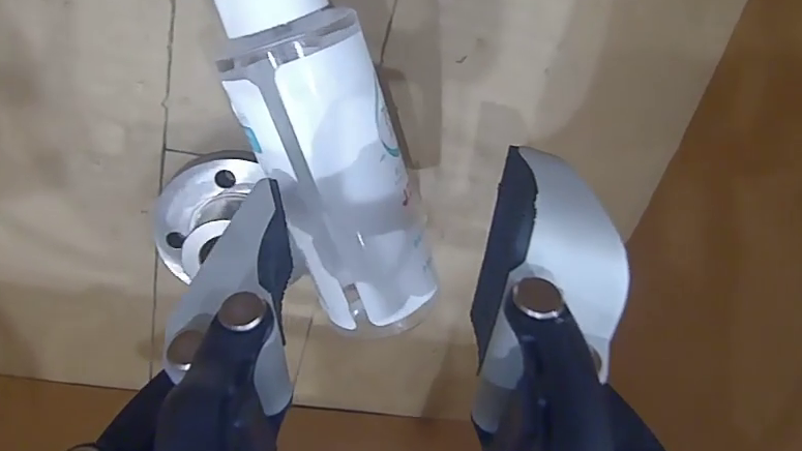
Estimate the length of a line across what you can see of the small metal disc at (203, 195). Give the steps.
Actual size ≈ 4.3 cm
Edge pixels: (160, 258), (232, 155)
Apparent size = sqrt((232 - 160)^2 + (258 - 155)^2) = 126 px
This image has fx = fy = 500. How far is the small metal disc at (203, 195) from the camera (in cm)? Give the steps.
Depth = focal length * actual size / apparent size = 500 * 4.3 / 126 = 17.1 cm
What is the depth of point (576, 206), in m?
0.10
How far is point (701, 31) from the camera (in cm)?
15.9
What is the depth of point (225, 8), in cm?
12.3
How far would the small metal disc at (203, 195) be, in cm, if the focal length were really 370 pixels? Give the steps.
Depth = focal length * actual size / apparent size = 370 * 4.3 / 126 = 12.6 cm
